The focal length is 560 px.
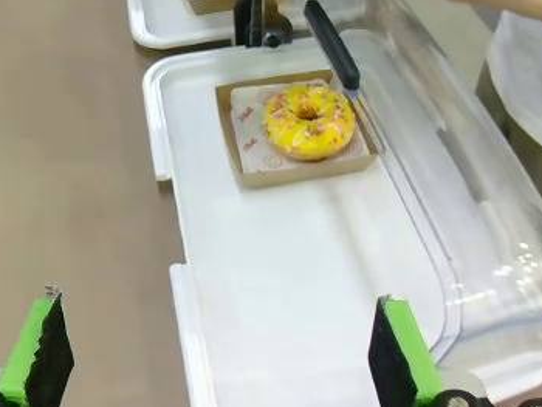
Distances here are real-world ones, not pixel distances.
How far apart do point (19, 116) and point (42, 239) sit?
18.5 centimetres

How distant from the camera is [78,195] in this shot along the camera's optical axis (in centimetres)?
53.9

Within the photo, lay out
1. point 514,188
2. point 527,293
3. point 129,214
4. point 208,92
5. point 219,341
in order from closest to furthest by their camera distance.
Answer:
point 527,293 < point 514,188 < point 219,341 < point 129,214 < point 208,92

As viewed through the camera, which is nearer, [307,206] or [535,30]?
[307,206]

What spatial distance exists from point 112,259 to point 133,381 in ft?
0.396

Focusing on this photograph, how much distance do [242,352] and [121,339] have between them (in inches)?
3.99

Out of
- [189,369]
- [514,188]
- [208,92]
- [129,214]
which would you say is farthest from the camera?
[208,92]

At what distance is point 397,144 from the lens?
1.095 ft

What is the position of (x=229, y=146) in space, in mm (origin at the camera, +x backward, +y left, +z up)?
(-572, 41, 58)

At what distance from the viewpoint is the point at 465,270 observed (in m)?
0.294

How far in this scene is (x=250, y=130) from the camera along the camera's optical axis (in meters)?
0.585

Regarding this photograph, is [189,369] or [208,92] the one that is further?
[208,92]

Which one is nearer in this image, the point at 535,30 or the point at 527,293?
the point at 527,293

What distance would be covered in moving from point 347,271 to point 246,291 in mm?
90

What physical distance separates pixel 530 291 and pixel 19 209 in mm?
463

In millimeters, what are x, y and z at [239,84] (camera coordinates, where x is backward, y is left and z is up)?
(-604, 33, 130)

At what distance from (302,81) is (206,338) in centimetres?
30.0

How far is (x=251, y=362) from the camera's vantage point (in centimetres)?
43.8

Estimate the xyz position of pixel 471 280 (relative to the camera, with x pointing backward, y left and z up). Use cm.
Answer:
(-29.2, -10.9, -4.3)

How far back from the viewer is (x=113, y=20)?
720 millimetres

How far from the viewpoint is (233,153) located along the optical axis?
0.567 meters

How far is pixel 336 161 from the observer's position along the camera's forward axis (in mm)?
543

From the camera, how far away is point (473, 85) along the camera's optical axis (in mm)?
1965
